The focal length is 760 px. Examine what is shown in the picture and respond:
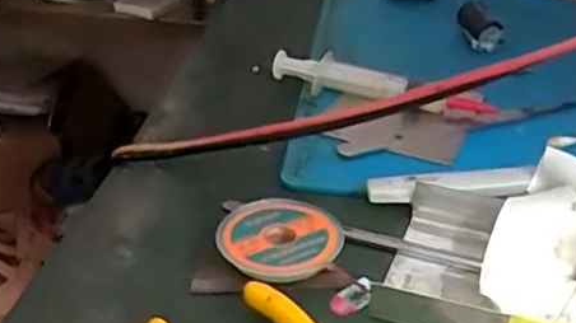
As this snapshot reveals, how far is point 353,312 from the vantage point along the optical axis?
26.2 centimetres

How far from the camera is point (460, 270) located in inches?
10.86

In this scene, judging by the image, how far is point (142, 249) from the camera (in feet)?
0.958

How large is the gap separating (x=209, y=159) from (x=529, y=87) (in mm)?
161

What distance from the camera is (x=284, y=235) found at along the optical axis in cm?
28.0

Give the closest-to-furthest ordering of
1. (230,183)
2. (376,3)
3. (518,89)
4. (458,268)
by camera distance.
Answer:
1. (458,268)
2. (230,183)
3. (518,89)
4. (376,3)

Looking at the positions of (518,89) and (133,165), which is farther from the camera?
(518,89)

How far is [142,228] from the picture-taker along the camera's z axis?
30.4 cm

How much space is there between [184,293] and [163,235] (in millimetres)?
35

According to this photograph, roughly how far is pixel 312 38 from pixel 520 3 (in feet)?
0.441

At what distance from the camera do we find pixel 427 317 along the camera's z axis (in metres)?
0.248

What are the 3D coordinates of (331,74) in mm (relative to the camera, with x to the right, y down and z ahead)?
(22, -43, 374)

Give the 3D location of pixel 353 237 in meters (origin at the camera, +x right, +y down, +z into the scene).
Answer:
(0.025, 0.029, 0.290)

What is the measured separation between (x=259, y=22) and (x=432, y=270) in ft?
0.947

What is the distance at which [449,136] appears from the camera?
0.355 meters

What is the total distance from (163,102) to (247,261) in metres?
0.145

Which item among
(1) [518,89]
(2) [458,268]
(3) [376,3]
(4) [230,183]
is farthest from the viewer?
(3) [376,3]

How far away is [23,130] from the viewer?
1.442 m

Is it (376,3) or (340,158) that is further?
(376,3)

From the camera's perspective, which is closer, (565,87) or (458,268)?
(458,268)

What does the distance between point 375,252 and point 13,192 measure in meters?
1.203

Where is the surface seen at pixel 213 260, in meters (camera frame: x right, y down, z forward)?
(-0.028, 0.037, 0.282)

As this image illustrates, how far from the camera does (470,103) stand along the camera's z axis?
355mm
